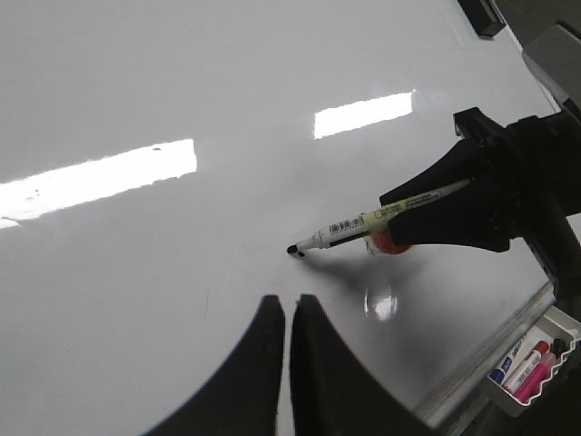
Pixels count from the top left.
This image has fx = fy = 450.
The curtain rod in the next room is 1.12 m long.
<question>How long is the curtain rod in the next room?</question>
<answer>The curtain rod in the next room is 1.12 m long.</answer>
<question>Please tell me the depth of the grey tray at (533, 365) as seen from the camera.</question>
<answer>64 cm.</answer>
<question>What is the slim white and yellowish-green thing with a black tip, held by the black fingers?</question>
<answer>It is a marker pen.</answer>
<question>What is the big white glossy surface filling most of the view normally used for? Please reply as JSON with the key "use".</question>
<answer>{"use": "writing and drawing on with erasable markers"}</answer>
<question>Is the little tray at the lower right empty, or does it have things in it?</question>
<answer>The little tray has a few things in it.</answer>
